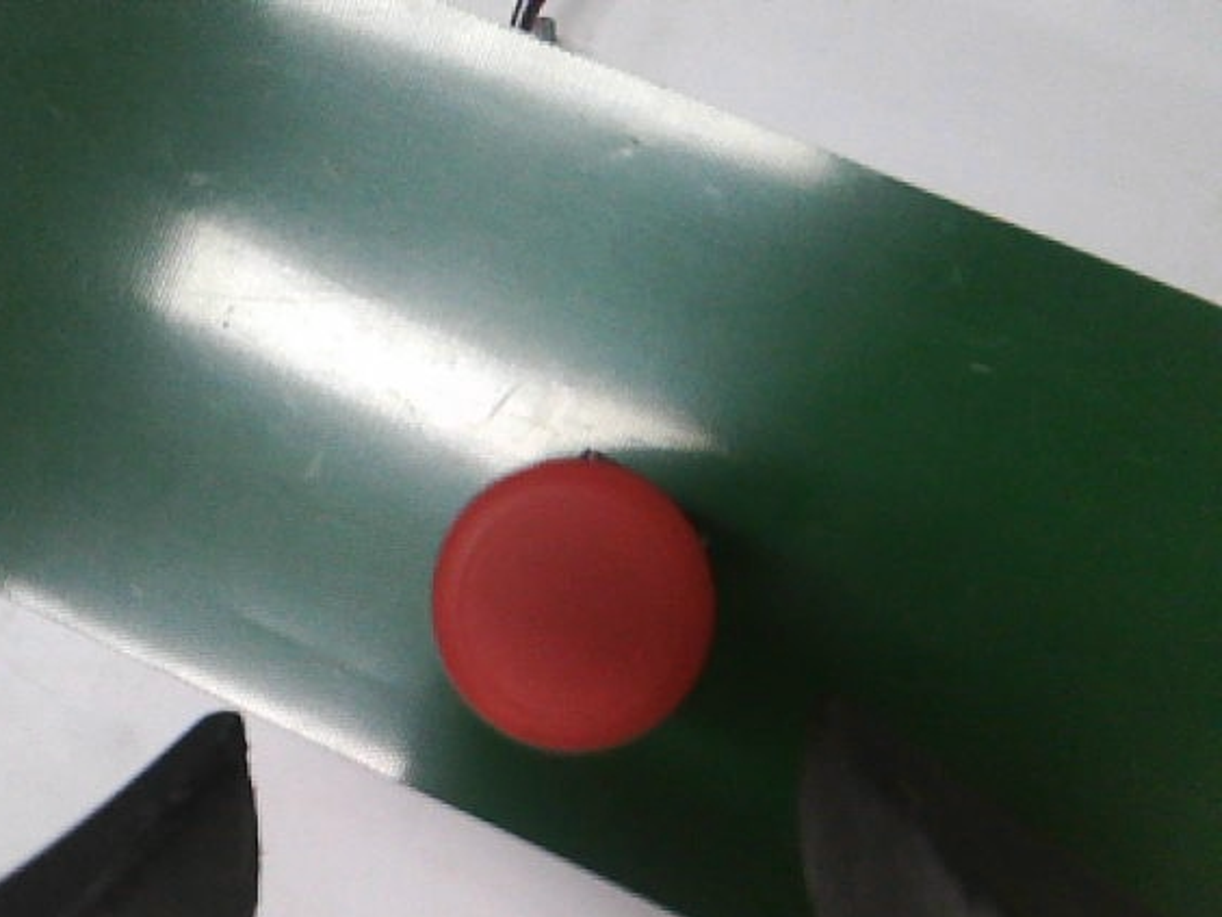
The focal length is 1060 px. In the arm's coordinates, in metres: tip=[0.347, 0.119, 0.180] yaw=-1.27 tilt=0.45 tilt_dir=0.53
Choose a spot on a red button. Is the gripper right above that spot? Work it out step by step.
Red button: pixel (575, 597)
Where the gripper would land: (557, 756)
Offset right in the picture: about 0.003 m
Offset up in the picture: about 0.021 m
Picture right, in the arm's axes = (cos(yaw), sin(yaw)) = (cos(-1.27), sin(-1.27)) = (0.296, -0.955)
Picture up, in the arm's axes = (-sin(yaw), cos(yaw)) = (0.955, 0.296)
Move = offset right * picture right + offset up * picture up = 0.003 * (0.296, -0.955) + 0.021 * (0.955, 0.296) = (0.021, 0.003) m
Goal = tip + move = (0.347, 0.119) + (0.021, 0.003) = (0.368, 0.122) m
Length of the move = sqrt(0.021^2 + 0.003^2) = 0.021 m
Lined up (within 0.02 m)? 0.021 >= 0.02, so no
